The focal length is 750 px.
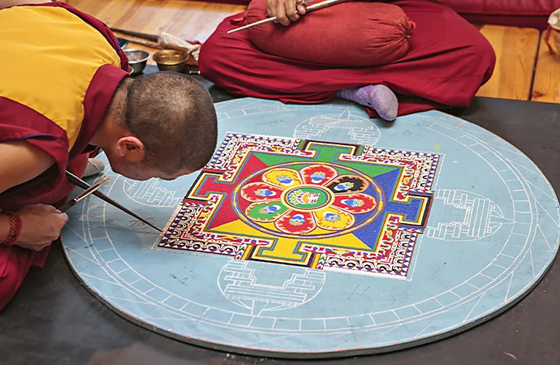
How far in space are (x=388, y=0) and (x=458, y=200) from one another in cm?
151

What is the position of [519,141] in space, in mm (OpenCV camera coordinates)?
(1086, -186, 3400)

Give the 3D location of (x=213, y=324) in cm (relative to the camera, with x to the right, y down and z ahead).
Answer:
(-21, 45, 238)

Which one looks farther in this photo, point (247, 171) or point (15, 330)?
point (247, 171)

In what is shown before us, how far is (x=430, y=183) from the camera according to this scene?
10.0 feet

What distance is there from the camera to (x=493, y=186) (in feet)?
9.91

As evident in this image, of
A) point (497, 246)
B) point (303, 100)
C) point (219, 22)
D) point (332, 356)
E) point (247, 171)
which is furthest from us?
point (219, 22)

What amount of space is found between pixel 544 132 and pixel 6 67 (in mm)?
2366

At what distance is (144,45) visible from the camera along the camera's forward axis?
15.3 ft

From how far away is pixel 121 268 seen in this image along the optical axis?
2645 millimetres

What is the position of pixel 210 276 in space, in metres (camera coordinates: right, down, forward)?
(-0.24, 0.32, 2.59)

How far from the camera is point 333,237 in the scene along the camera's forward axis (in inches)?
108

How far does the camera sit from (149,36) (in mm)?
4742

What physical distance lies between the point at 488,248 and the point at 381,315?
55 cm

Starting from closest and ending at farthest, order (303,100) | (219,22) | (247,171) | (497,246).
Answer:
(497,246) < (247,171) < (303,100) < (219,22)

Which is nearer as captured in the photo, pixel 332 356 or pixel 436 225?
pixel 332 356

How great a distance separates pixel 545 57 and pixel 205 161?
106 inches

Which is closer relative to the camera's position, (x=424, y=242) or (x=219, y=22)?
(x=424, y=242)

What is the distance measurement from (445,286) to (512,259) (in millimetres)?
295

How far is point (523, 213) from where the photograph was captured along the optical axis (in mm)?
2857

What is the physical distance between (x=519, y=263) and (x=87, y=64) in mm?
1612

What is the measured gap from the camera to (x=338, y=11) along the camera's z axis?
12.2 ft

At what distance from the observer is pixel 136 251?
2.73m
